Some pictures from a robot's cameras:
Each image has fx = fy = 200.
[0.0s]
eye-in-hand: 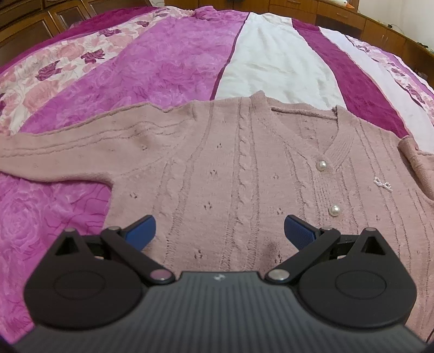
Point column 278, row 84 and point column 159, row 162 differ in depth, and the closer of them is point column 159, row 162.
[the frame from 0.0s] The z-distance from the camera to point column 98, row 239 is 0.082m.
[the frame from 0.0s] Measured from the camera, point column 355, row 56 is 0.650m away.
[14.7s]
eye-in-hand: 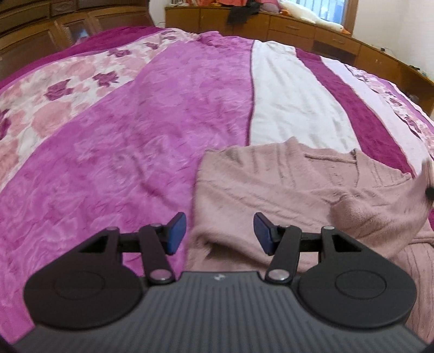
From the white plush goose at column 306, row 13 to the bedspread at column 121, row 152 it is 2.617m.
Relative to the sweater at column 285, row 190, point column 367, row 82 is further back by 0.626m.
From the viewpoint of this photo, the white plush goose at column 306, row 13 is 1.733m away.
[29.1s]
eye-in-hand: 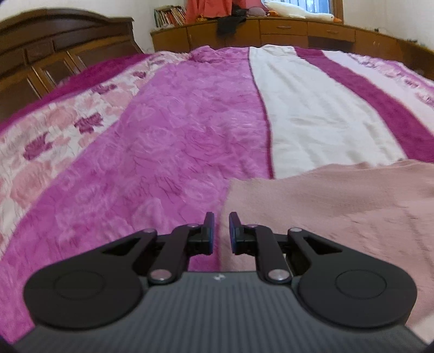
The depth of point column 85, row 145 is 0.386m.
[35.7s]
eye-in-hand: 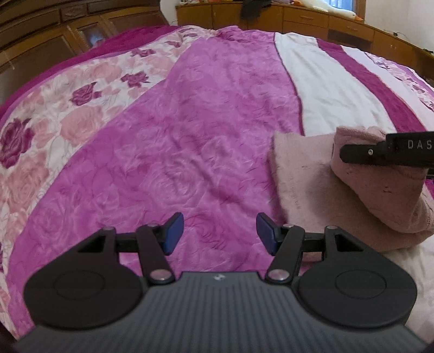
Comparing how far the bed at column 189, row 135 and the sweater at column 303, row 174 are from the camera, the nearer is the sweater.
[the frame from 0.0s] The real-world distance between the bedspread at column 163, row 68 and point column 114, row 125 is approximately 0.228m.
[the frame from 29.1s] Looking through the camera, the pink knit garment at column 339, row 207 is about 0.213m away.
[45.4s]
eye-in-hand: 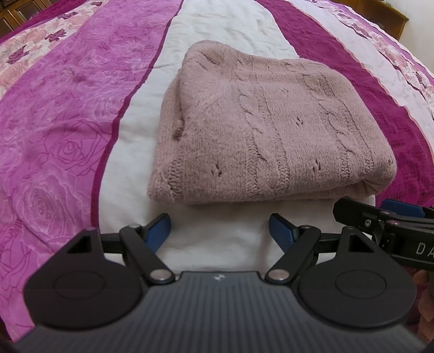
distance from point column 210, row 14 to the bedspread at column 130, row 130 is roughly 0.476m
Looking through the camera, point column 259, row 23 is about 0.430m away.
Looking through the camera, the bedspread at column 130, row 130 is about 0.191m away.
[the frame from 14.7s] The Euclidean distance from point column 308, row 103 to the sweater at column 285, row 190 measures 0.360m.
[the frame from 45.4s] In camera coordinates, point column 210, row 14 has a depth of 0.449m.
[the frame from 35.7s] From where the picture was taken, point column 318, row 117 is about 0.386m away.
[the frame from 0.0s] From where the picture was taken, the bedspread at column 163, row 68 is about 0.423m away.
